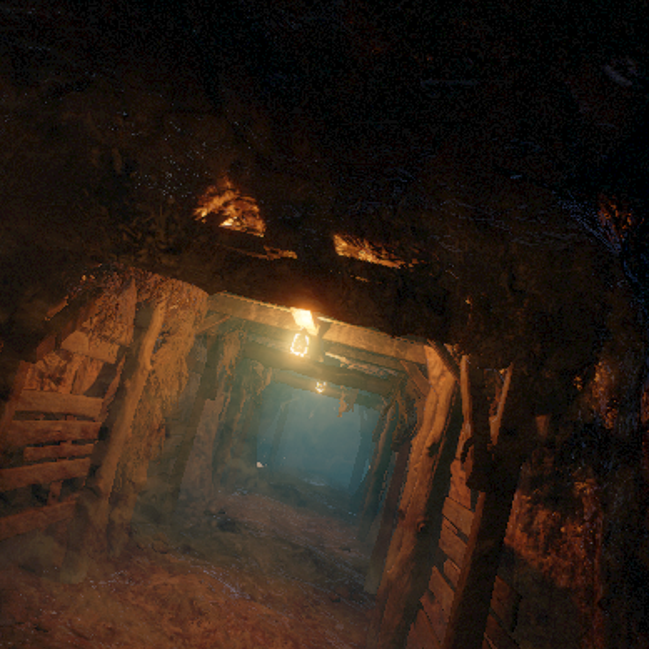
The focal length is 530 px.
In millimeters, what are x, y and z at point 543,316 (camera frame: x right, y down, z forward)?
(1564, -53, 3991)

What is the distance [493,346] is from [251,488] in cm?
1555

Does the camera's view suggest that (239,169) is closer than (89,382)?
Yes

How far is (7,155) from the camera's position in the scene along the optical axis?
4.12m

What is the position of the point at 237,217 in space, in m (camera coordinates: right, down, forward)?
(-0.83, -1.00, 5.06)

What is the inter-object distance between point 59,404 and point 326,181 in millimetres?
3875

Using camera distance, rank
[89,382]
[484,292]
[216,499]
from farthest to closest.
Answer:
[216,499] → [89,382] → [484,292]

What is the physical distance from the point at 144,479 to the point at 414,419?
4.71 m

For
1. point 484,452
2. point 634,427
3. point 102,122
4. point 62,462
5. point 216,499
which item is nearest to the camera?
point 634,427

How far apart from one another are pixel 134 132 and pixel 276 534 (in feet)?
31.6

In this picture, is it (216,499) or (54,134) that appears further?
(216,499)

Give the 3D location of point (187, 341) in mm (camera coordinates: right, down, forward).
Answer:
(-2152, 266, 8221)

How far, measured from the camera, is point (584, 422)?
425cm

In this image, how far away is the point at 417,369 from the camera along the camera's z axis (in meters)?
8.81

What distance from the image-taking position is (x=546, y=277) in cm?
430

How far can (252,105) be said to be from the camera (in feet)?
10.4

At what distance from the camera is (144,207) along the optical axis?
489 cm

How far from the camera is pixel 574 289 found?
4.16 m

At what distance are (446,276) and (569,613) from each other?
280cm

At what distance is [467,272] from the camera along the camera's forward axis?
4.69m

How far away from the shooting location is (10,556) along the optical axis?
20.6 feet

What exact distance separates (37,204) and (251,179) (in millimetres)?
1773

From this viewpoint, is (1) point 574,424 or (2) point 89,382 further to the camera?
(2) point 89,382
